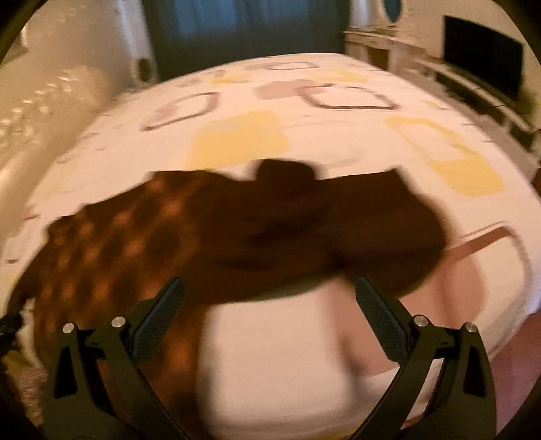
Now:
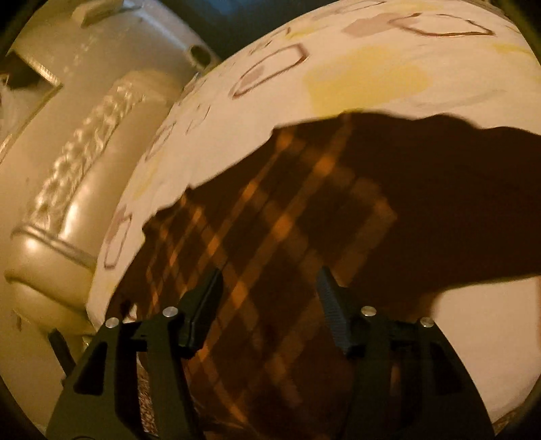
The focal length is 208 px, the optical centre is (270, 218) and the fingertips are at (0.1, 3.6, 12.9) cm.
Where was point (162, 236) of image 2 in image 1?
[57, 241]
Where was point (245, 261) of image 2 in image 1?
[109, 270]
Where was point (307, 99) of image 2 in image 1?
[190, 150]
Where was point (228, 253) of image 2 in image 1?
[103, 262]
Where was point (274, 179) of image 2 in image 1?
[142, 210]
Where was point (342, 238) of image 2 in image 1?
[166, 260]
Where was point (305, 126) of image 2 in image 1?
[175, 174]
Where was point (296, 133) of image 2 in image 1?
[166, 178]
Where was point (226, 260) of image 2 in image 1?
[99, 268]
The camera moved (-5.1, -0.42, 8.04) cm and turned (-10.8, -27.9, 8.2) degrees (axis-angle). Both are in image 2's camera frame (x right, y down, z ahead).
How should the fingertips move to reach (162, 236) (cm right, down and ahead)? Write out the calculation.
Match in image 1: (57, 241)
Lens distortion: too large to triangulate
Depth ≈ 32.2 cm
Right of the camera ≈ -18.5 cm
Down from the camera ≈ 3.2 cm
From the fingertips = (right, down, depth) − fingertips = (-18.5, 3.2, 32.2) − (0.1, 3.6, 12.9) = (-18.6, -0.4, 19.3) cm
Is that point where the fingertips would close? no
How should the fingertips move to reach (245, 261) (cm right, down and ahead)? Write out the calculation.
Match in image 1: (109, 270)
Lens distortion: too large to triangulate
Depth ≈ 19.5 cm
Right of the camera = (x − centre x) × depth ÷ focal length = (245 − 270) × 19.5 ÷ 208 = -2.3 cm
Down from the camera = (y − centre y) × depth ÷ focal length = (261 − 218) × 19.5 ÷ 208 = 4.0 cm
From the fingertips = (right, down, depth) − fingertips = (-2.3, 4.0, 19.5) − (0.1, 3.6, 12.9) = (-2.4, 0.4, 6.6) cm
Is that point where the fingertips would close? no
